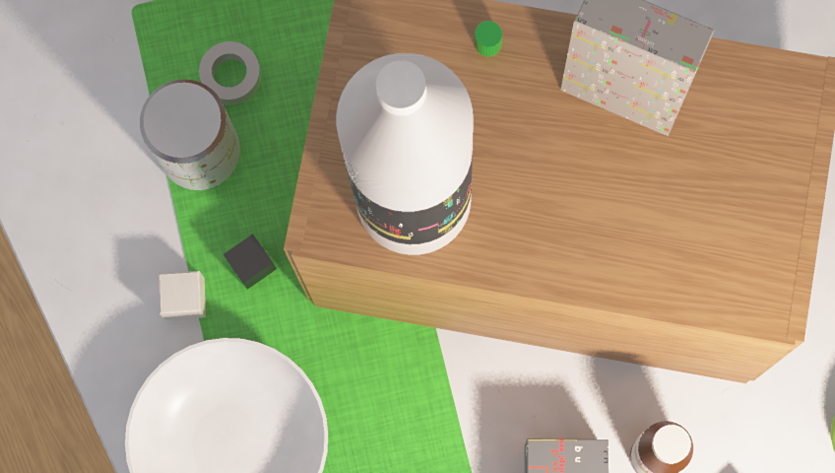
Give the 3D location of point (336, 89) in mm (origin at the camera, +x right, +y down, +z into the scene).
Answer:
(-63, -114, 1422)

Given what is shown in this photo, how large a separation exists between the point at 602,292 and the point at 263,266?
35.4 centimetres

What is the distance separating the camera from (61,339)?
5.360 feet

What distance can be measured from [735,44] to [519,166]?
194 millimetres

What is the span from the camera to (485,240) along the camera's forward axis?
1.40 m

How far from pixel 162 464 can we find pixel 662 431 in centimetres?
43.7

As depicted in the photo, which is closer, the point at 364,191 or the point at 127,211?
the point at 364,191

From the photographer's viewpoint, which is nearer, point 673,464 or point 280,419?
point 673,464

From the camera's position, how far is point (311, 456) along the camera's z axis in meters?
1.58

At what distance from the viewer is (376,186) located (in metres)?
1.19

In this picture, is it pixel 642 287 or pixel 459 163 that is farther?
pixel 642 287

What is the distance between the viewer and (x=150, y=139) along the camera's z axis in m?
1.55

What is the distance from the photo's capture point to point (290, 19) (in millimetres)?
1687

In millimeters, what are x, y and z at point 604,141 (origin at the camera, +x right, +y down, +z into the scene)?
(143, -73, 1409)

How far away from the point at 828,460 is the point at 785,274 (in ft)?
0.92

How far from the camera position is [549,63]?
1.42m

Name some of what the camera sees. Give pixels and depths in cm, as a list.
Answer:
- block (181, 295): 160.1 cm

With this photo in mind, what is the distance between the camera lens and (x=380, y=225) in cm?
131.5
